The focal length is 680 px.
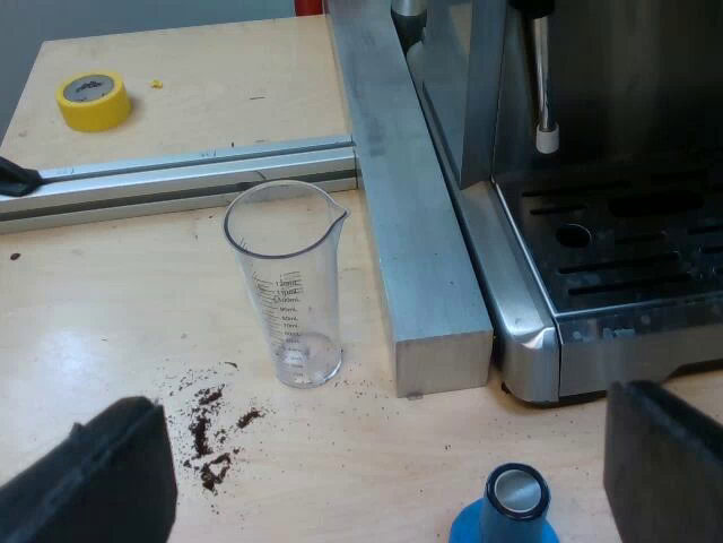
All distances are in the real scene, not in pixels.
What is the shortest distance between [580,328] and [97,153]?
0.400 metres

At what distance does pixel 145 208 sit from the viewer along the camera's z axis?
0.494 metres

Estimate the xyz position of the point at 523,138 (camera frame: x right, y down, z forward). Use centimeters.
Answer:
(9.0, -8.9, 40.7)

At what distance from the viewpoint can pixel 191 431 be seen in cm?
37.1

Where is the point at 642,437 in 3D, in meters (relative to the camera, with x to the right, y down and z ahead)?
(0.041, 0.022, 0.104)

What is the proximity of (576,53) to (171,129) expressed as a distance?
337 mm

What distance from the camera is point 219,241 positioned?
0.473 m

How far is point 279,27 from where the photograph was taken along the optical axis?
67.5cm

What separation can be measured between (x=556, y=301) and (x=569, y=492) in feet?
0.311

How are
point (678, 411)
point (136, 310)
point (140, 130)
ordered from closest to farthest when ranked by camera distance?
point (678, 411) → point (136, 310) → point (140, 130)

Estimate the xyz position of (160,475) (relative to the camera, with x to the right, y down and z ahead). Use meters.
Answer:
(-0.035, 0.031, 0.114)

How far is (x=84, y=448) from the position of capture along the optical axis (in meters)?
0.096

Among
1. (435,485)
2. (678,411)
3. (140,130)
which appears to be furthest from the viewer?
(140,130)

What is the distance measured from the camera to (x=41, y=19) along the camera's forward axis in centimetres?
73.4

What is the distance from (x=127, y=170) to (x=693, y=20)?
0.374 meters

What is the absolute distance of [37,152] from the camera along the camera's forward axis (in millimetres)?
551

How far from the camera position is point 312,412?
37.6 centimetres

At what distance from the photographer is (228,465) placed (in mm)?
356

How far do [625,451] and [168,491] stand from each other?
7.6 cm

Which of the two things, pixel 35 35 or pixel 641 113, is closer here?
pixel 641 113

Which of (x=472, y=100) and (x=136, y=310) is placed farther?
(x=136, y=310)

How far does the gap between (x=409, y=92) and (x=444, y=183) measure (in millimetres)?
107

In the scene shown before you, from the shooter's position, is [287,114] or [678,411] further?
[287,114]
